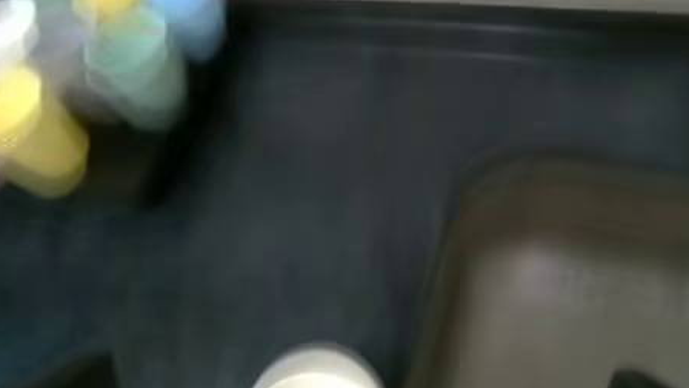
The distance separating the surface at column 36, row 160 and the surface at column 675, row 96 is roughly 58.0 centimetres.
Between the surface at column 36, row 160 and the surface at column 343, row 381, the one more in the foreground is the surface at column 343, row 381.
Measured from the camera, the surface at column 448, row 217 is 43.5 centimetres away.
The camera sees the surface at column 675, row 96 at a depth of 44.1 centimetres.
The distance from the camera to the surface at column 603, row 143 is 43.8 centimetres.
